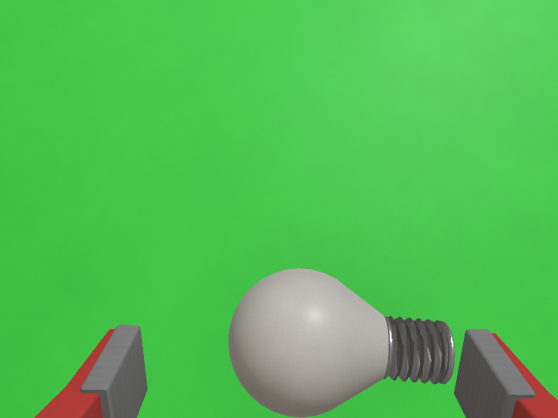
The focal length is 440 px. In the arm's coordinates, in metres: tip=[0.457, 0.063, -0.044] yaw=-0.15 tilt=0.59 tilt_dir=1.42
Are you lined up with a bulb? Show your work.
Bulb: at (326, 344)
Where the gripper would land: (296, 350)
Offset right in the image ≈ 0.011 m
Offset up in the image ≈ 0.002 m
Image right, in the arm's axes = (cos(yaw), sin(yaw)) = (cos(-0.15), sin(-0.15)) = (0.989, -0.149)
Image up, in the arm's axes = (-sin(yaw), cos(yaw)) = (0.149, 0.989)
Move = offset right × image right + offset up × image up = 0.011 × (0.989, -0.149) + 0.002 × (0.149, 0.989) = (0.011, 0.000) m
Goal = tip + move = (0.457, 0.063) + (0.011, 0.000) = (0.468, 0.063) m
Distance to move = √(0.011² + 0.000²) = 0.011 m
Lined up (within 0.02 m)? 0.011 < 0.02, so yes
